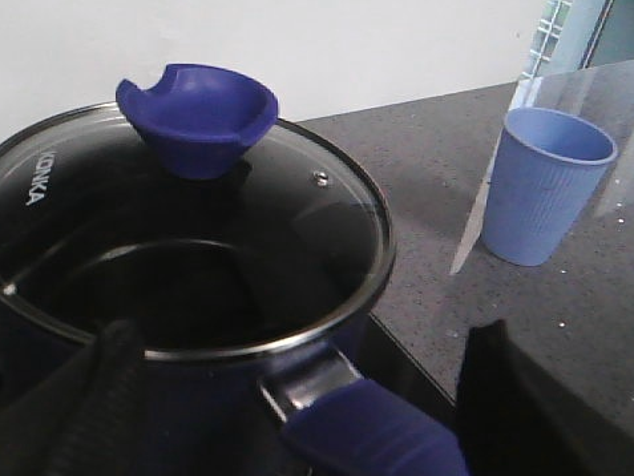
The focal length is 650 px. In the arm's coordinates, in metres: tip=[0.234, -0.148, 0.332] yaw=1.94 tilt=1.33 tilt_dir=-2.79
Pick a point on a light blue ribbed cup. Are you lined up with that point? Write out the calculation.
Light blue ribbed cup: pixel (527, 206)
Spot straight below the gripper: below the picture
Gap right in the picture: about 0.185 m
Gap up in the picture: about 0.309 m
Picture right, in the arm's axes = (cos(yaw), sin(yaw)) = (cos(1.94), sin(1.94)) = (-0.361, 0.933)
Picture up, in the arm's axes = (-sin(yaw), cos(yaw)) = (-0.933, -0.361)
Move = gap right * picture right + gap up * picture up = 0.185 * (-0.361, 0.933) + 0.309 * (-0.933, -0.361) = (-0.355, 0.061) m
Goal = tip + move = (0.234, -0.148) + (-0.355, 0.061) = (-0.121, -0.087) m
Distance to move = sqrt((-0.355)^2 + 0.061^2) = 0.360 m
Lined up (within 0.02 m)? 0.360 >= 0.02, so no
